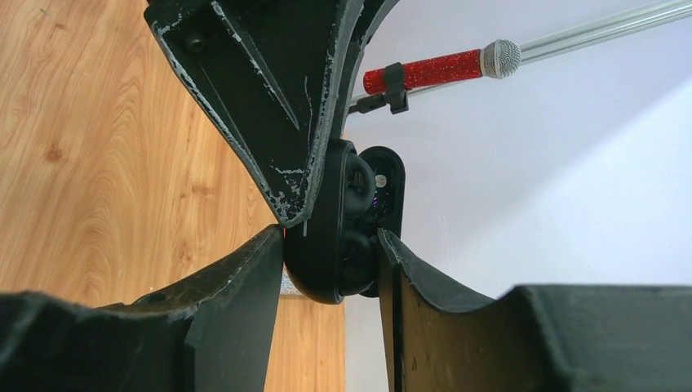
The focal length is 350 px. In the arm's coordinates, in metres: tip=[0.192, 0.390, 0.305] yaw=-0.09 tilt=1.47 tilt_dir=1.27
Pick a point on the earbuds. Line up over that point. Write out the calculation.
Earbuds: pixel (360, 184)
Where the gripper would land: (328, 236)
Offset right in the picture ≈ -0.011 m (measured in the arm's xy plane; from this camera angle, the point appears right of the landing spot)
Offset up in the picture ≈ 0.015 m
Picture right, in the arm's axes = (cos(yaw), sin(yaw)) = (cos(-0.09), sin(-0.09)) = (0.996, -0.090)
Picture up, in the arm's axes = (-sin(yaw), cos(yaw)) = (0.090, 0.996)
Move = offset right × picture right + offset up × picture up = -0.011 × (0.996, -0.090) + 0.015 × (0.090, 0.996) = (-0.010, 0.016) m
New position = tip + move = (0.192, 0.390) + (-0.010, 0.016) = (0.182, 0.406) m
Length of the move = √((-0.010)² + 0.016²) = 0.019 m
Lined up before the move (within 0.02 m)? 0.019 < 0.02, so yes
